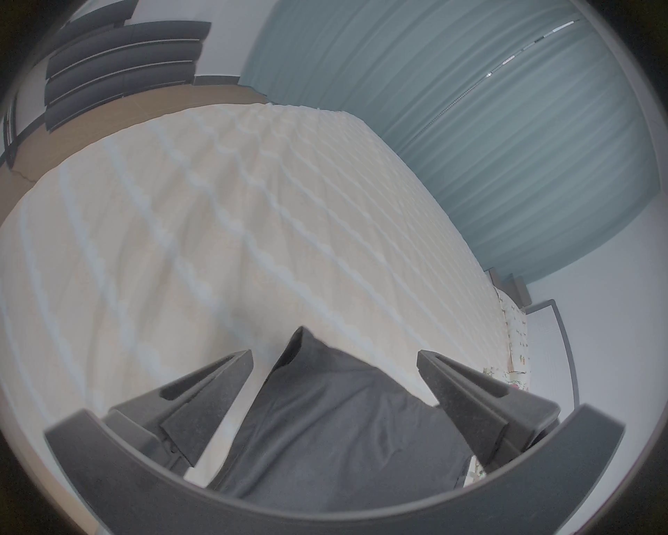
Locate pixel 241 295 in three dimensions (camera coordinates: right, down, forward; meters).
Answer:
(-0.089, 0.028, 0.164)

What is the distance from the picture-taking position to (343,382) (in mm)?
174

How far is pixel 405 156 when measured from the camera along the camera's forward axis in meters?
1.128

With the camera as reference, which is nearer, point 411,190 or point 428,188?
point 411,190

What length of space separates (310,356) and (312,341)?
0.016 m

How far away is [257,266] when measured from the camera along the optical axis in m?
0.186

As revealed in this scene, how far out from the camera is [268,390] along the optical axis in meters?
0.137

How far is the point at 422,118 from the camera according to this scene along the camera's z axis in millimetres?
913

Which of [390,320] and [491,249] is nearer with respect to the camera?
[390,320]

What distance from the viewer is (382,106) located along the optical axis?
0.964 metres

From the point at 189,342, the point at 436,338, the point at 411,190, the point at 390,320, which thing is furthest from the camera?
the point at 411,190

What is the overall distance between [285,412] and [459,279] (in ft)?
2.242

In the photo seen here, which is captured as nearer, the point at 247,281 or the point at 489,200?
the point at 247,281

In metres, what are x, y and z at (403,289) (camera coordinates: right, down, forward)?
(0.132, 0.043, 0.328)

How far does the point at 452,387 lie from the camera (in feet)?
0.182

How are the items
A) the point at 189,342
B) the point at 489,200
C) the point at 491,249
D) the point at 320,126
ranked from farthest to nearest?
1. the point at 491,249
2. the point at 489,200
3. the point at 320,126
4. the point at 189,342

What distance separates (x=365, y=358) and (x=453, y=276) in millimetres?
516

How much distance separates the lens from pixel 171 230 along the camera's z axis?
5.55 inches

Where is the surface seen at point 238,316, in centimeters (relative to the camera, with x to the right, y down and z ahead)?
(-8.8, 4.6, 15.4)

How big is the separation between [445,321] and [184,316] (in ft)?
1.589

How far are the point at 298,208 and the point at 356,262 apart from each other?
0.400ft

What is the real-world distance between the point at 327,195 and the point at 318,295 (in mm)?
196

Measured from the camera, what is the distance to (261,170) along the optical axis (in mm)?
247
